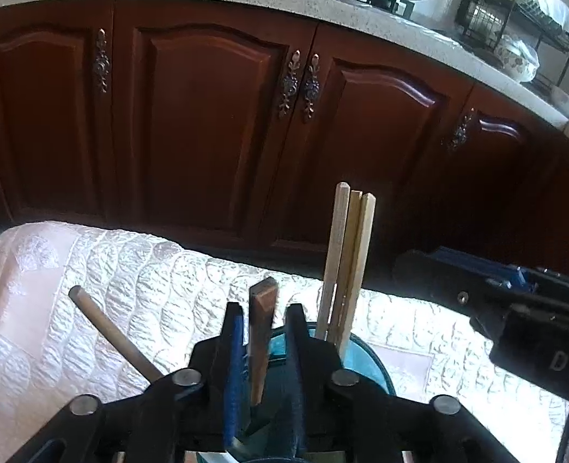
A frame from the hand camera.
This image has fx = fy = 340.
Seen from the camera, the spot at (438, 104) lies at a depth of 26.8 inches.
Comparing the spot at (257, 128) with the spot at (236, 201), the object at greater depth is the spot at (236, 201).
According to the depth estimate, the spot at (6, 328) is 8.7 inches from the camera.
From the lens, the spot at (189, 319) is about 11.2 inches away.
